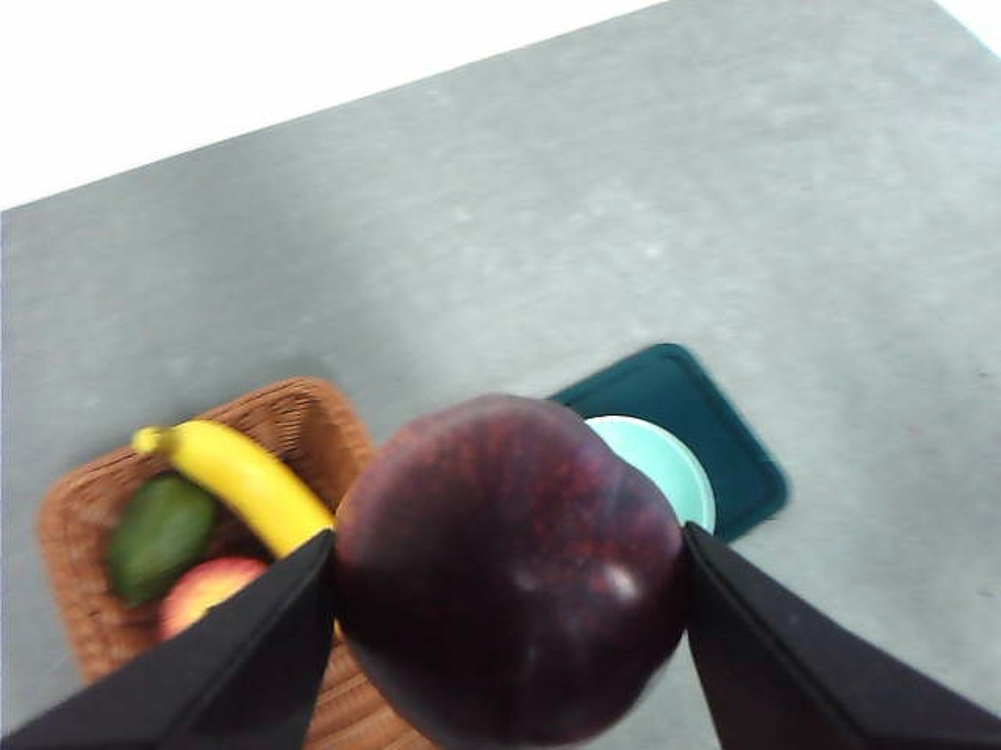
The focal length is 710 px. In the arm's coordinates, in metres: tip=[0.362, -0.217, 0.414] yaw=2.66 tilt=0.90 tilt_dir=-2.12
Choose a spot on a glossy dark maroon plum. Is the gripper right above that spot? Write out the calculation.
Glossy dark maroon plum: pixel (509, 571)
Spot straight below the gripper: (518, 546)
Offset right in the picture: about -0.002 m
Offset up in the picture: about -0.010 m
Picture right, in the arm's axes = (cos(yaw), sin(yaw)) = (cos(2.66), sin(2.66)) = (-0.886, 0.463)
Picture up, in the arm's axes = (-sin(yaw), cos(yaw)) = (-0.463, -0.886)
Move = offset right * picture right + offset up * picture up = -0.002 * (-0.886, 0.463) + (-0.010) * (-0.463, -0.886) = (0.006, 0.008) m
Target = tip + move = (0.362, -0.217) + (0.006, 0.008) = (0.368, -0.209) m
Distance to move = sqrt(0.006^2 + 0.008^2) = 0.010 m
Lined up (within 0.02 m)? 0.010 < 0.02, so yes
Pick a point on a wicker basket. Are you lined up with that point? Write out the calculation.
Wicker basket: pixel (305, 413)
Spot straight below the gripper: (518, 546)
Offset right in the picture: about -0.118 m
Offset up in the picture: about 0.193 m
Picture right, in the arm's axes = (cos(yaw), sin(yaw)) = (cos(2.66), sin(2.66)) = (-0.886, 0.463)
Picture up, in the arm's axes = (-sin(yaw), cos(yaw)) = (-0.463, -0.886)
Move = offset right * picture right + offset up * picture up = -0.118 * (-0.886, 0.463) + 0.193 * (-0.463, -0.886) = (0.015, -0.226) m
Target = tip + move = (0.362, -0.217) + (0.015, -0.226) = (0.377, -0.443) m
Distance to move = sqrt(0.015^2 + (-0.226)^2) = 0.226 m
Lined up (within 0.02 m)? 0.226 >= 0.02, so no
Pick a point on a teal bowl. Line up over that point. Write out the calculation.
Teal bowl: pixel (665, 471)
Spot straight below the gripper: (518, 546)
Offset right in the picture: about 0.137 m
Offset up in the picture: about 0.166 m
Picture right, in the arm's axes = (cos(yaw), sin(yaw)) = (cos(2.66), sin(2.66)) = (-0.886, 0.463)
Picture up, in the arm's axes = (-sin(yaw), cos(yaw)) = (-0.463, -0.886)
Move = offset right * picture right + offset up * picture up = 0.137 * (-0.886, 0.463) + 0.166 * (-0.463, -0.886) = (-0.198, -0.084) m
Target = tip + move = (0.362, -0.217) + (-0.198, -0.084) = (0.164, -0.301) m
Distance to move = sqrt((-0.198)^2 + (-0.084)^2) = 0.215 m
Lined up to begin with (within 0.02 m)? 0.215 >= 0.02, so no
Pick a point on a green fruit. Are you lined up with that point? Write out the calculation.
Green fruit: pixel (158, 533)
Spot straight below the gripper: (518, 546)
Offset right in the picture: about -0.189 m
Offset up in the picture: about 0.103 m
Picture right, in the arm's axes = (cos(yaw), sin(yaw)) = (cos(2.66), sin(2.66)) = (-0.886, 0.463)
Picture up, in the arm's axes = (-sin(yaw), cos(yaw)) = (-0.463, -0.886)
Move = offset right * picture right + offset up * picture up = -0.189 * (-0.886, 0.463) + 0.103 * (-0.463, -0.886) = (0.120, -0.179) m
Target = tip + move = (0.362, -0.217) + (0.120, -0.179) = (0.482, -0.396) m
Distance to move = sqrt(0.120^2 + (-0.179)^2) = 0.216 m
Lined up (within 0.02 m)? 0.216 >= 0.02, so no
